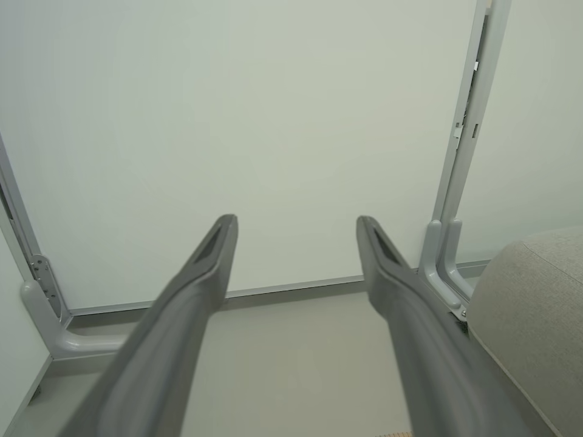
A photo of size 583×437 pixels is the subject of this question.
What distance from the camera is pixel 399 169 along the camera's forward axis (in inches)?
28.69

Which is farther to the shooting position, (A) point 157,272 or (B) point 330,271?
(B) point 330,271

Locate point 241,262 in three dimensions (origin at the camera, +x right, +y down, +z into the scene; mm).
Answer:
(-124, 109, 744)

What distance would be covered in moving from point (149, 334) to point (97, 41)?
618 millimetres

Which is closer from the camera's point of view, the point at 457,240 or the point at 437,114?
the point at 437,114

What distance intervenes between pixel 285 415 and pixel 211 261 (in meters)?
0.62

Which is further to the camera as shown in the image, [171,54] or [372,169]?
[372,169]

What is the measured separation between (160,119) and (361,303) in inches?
27.23

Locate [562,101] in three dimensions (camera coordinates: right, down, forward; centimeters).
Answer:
(70.2, -30.3, 74.0)

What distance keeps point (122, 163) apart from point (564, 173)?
1168 millimetres

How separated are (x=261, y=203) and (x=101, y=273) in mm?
402

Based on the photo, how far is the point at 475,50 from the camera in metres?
0.64

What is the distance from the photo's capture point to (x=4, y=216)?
0.48 metres

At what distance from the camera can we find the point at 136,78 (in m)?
0.53

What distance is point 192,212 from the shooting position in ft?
2.17

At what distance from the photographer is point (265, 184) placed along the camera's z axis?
2.199 feet

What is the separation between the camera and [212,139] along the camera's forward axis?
60.2 centimetres

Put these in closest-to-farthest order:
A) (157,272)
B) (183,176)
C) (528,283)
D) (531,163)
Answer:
(528,283) → (183,176) → (157,272) → (531,163)

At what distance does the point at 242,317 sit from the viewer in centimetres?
80.3

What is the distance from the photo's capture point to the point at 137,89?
0.53 metres

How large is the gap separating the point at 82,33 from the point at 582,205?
1384mm

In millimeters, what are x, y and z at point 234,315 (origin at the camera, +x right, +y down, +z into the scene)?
(-154, 262, 810)

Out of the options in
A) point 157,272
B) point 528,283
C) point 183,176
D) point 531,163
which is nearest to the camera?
point 528,283
